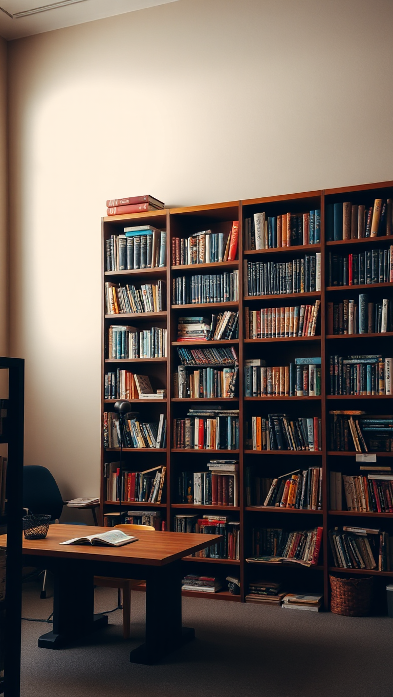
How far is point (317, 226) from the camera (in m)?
4.55
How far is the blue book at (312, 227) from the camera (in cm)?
456.6
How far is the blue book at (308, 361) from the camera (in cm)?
457.8
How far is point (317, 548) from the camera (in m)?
4.37
